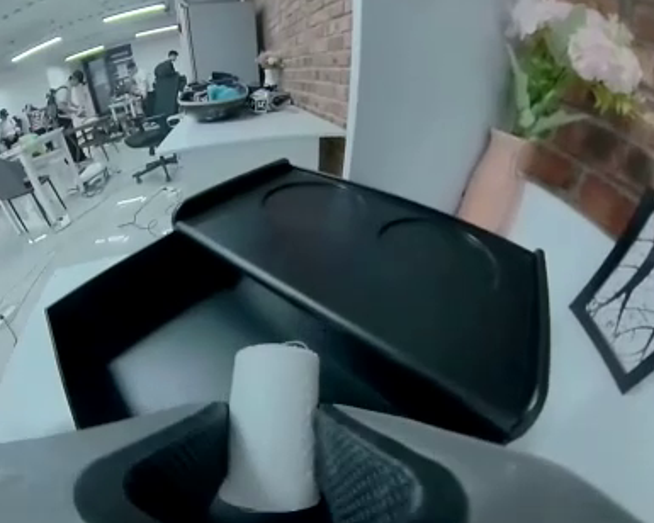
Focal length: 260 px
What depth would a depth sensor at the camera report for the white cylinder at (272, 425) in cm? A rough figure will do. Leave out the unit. 9
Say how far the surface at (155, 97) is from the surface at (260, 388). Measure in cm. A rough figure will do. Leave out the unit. 319
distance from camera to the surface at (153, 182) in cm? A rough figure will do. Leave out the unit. 221
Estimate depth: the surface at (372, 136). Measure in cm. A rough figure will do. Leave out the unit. 25
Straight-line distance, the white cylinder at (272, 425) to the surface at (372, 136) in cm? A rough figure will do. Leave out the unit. 26
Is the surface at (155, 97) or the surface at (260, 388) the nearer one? surface at (260, 388)
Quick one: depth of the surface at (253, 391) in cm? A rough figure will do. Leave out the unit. 10
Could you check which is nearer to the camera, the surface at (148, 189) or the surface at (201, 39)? surface at (201, 39)
